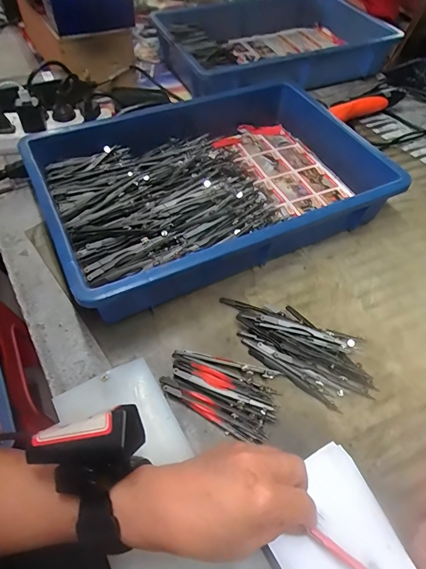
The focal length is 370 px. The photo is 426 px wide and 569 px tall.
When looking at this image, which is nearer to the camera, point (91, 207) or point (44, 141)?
point (91, 207)

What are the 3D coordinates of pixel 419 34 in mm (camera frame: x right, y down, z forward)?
(987, -1191, 1749)

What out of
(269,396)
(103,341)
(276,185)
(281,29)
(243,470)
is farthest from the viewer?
(281,29)

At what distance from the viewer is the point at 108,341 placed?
397 millimetres

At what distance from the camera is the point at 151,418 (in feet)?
1.120

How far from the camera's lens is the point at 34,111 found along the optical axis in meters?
0.544

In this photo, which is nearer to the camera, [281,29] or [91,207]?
[91,207]

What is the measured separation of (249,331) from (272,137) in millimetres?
379

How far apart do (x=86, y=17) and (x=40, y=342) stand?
0.560 m

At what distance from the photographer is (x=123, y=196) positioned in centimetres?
44.5

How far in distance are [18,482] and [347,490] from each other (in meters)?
0.244

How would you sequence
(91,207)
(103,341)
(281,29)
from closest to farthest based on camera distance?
1. (103,341)
2. (91,207)
3. (281,29)

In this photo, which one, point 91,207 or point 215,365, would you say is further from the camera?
point 91,207

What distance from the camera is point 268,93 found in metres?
0.604

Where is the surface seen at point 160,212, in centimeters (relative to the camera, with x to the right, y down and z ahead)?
(-6.3, -8.6, 43.8)

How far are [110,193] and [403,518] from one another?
441 millimetres

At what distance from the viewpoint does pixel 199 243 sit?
16.68 inches

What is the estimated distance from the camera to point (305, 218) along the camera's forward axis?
16.31 inches

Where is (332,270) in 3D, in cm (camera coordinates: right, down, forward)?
(15.4, -1.8, 47.0)

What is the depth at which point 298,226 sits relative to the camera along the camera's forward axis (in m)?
0.414

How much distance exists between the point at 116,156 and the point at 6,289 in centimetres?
99.0

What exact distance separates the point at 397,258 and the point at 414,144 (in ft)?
0.892

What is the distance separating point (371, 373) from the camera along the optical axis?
388 millimetres
